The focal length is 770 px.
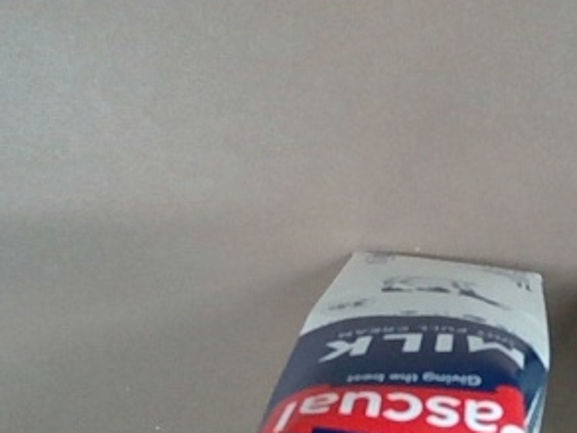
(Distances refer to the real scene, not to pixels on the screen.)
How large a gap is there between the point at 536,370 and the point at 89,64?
21.8 centimetres

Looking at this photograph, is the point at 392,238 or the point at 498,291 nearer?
the point at 498,291

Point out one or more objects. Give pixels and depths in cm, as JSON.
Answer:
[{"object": "milk", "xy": [412, 408], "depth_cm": 14.7}]

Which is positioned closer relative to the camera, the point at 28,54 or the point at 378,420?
the point at 378,420

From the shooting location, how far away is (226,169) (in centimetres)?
31.6

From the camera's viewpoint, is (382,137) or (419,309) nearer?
(419,309)

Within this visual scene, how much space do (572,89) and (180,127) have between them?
0.501ft

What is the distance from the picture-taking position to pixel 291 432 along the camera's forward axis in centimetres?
14.4

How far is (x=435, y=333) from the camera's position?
18.7 centimetres

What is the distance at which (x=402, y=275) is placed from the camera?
259mm

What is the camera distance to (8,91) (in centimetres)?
33.3

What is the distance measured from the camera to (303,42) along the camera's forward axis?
0.304m

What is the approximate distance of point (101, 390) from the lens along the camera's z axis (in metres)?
0.338

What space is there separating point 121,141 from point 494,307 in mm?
171

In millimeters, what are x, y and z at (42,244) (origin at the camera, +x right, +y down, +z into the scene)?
(-99, 12, 337)

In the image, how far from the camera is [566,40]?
281 mm

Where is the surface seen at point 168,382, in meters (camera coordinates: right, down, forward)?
(-0.050, 0.070, 0.331)

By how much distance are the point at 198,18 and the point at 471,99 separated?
0.109 metres
